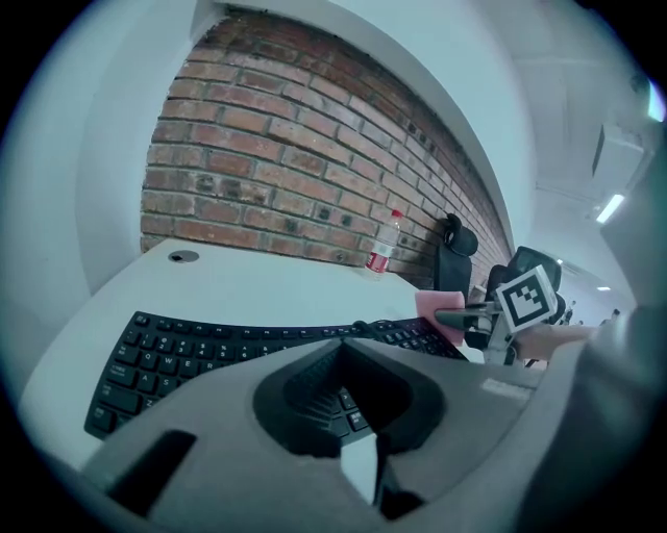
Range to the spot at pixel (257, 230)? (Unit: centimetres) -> 38.9 cm.
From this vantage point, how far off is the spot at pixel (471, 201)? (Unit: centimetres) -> 76.3 cm.
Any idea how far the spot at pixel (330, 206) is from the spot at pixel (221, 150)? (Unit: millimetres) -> 324 mm.
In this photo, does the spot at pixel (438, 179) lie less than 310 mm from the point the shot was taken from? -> Nope.
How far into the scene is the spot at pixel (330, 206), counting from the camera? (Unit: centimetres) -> 44.7 cm.
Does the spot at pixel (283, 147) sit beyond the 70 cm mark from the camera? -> Nope.
